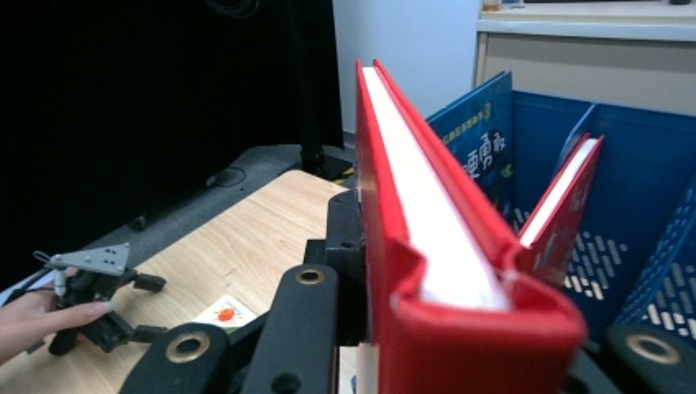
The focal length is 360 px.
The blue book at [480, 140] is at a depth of 32.0cm.
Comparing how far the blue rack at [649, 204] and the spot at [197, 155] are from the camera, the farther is the spot at [197, 155].
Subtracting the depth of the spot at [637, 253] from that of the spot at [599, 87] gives 87.0cm.
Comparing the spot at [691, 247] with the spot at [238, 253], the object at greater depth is the spot at [238, 253].
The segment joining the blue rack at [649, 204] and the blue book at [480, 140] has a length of 16.1cm.
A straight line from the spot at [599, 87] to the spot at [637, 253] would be 113.4cm long.
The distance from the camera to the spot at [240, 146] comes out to 189.7cm.
